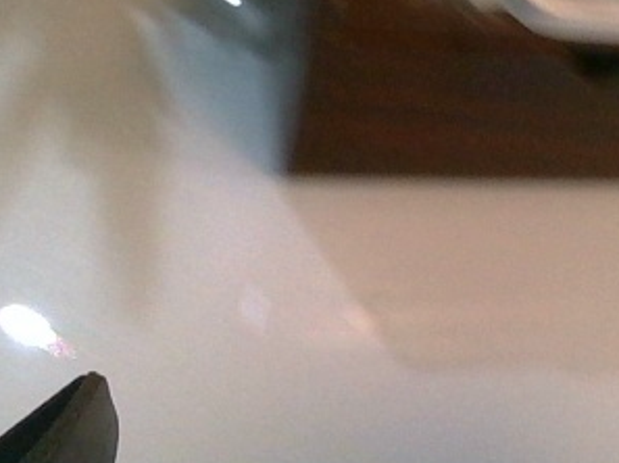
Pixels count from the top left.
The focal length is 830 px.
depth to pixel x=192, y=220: 46 centimeters
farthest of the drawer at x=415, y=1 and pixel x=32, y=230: pixel x=32, y=230
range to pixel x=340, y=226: 47 centimeters
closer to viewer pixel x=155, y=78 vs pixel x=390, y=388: pixel x=390, y=388
